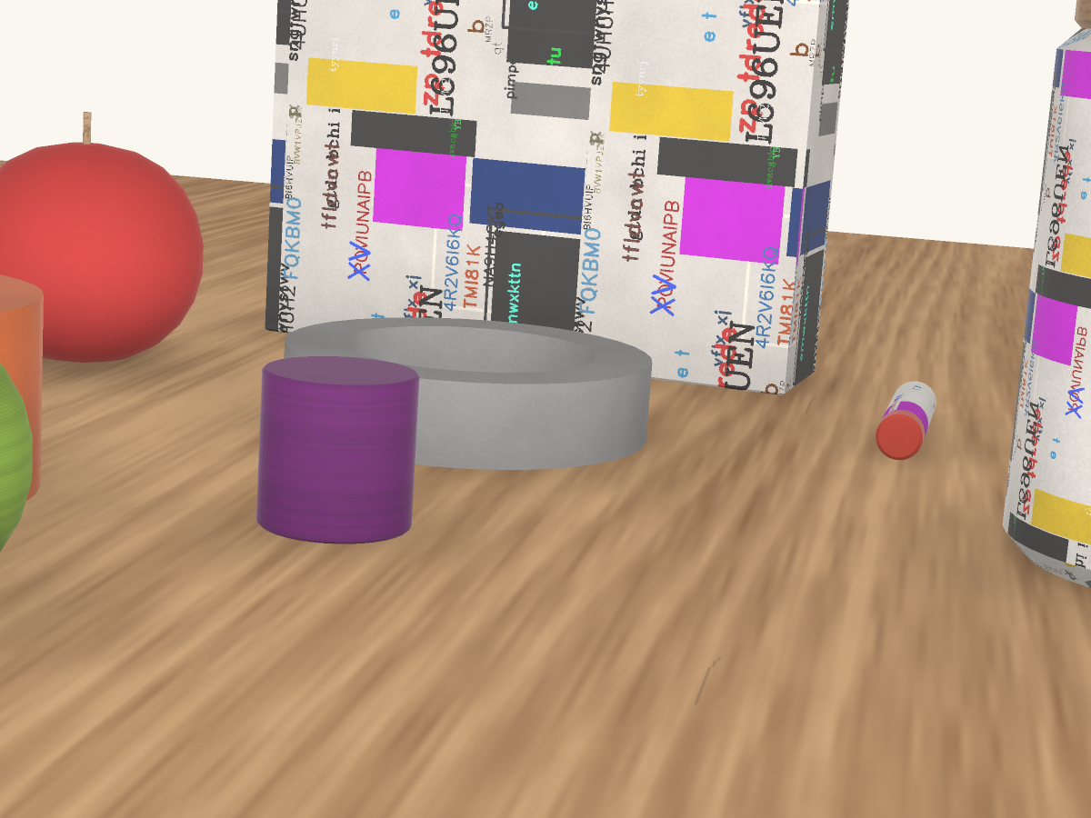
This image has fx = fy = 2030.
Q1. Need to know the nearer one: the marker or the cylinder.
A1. the cylinder

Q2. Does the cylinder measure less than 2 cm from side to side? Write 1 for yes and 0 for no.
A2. 0

